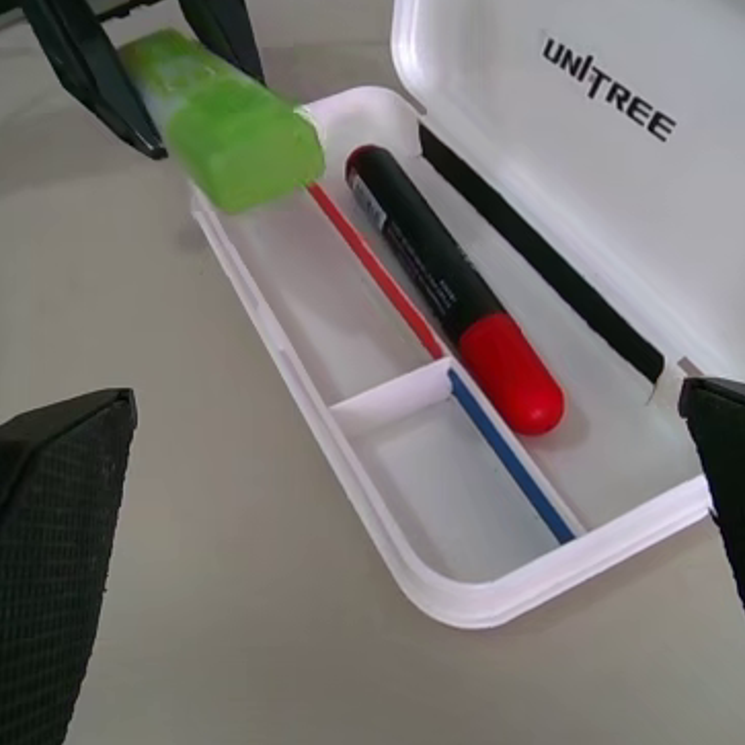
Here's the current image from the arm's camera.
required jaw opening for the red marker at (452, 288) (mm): 17
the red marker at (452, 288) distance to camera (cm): 23.5
